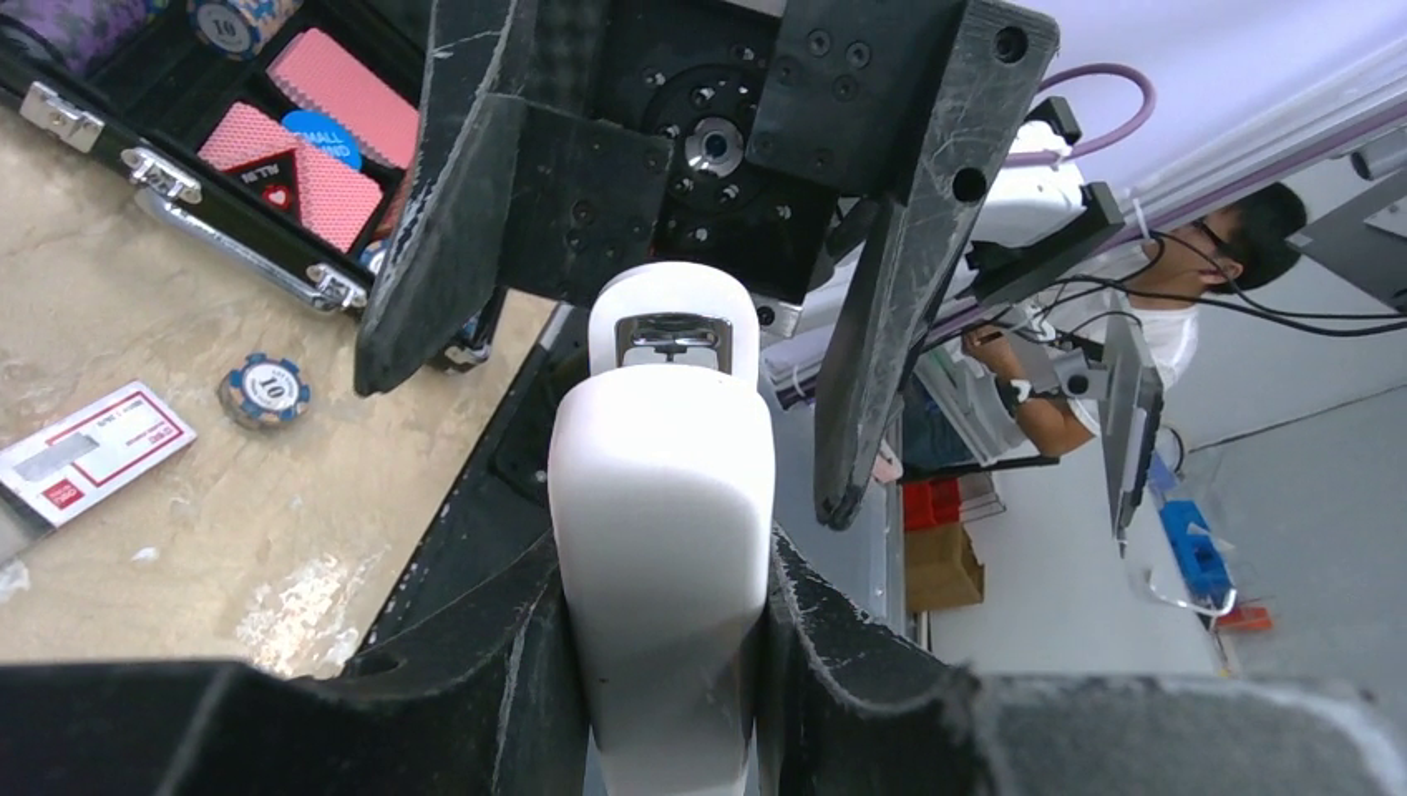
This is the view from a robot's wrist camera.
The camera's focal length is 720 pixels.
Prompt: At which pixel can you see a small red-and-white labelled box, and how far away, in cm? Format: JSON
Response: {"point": [92, 451], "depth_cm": 30.8}

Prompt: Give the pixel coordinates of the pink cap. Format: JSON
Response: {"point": null}

